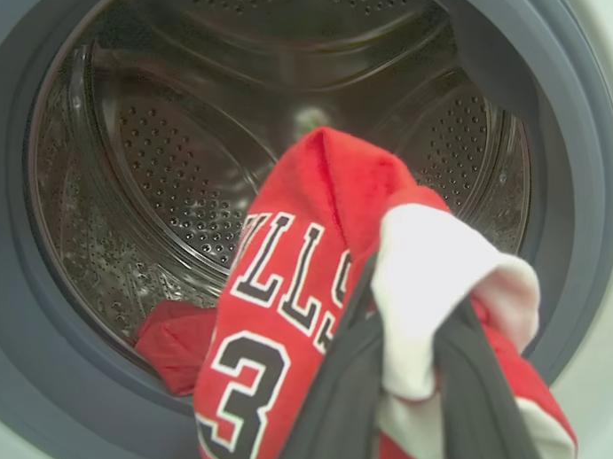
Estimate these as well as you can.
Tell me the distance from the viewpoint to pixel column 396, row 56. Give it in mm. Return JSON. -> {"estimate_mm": 472}
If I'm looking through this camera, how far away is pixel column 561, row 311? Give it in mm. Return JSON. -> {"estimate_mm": 210}
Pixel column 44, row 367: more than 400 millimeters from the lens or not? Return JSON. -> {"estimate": false}
